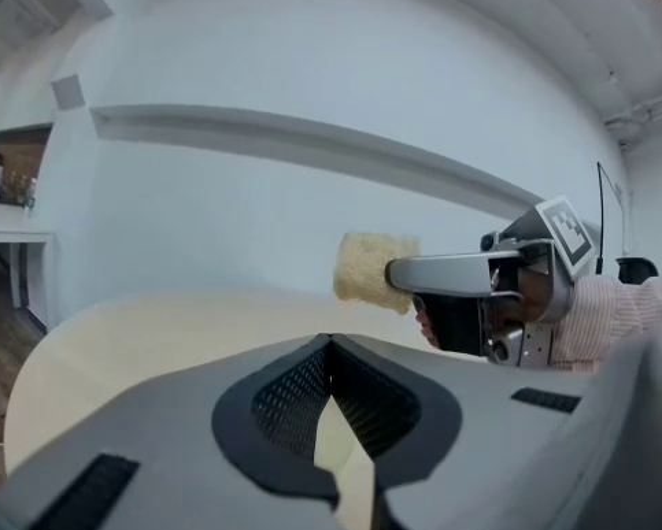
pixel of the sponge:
[373, 270]
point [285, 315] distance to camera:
67.2 cm.
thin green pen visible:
No.
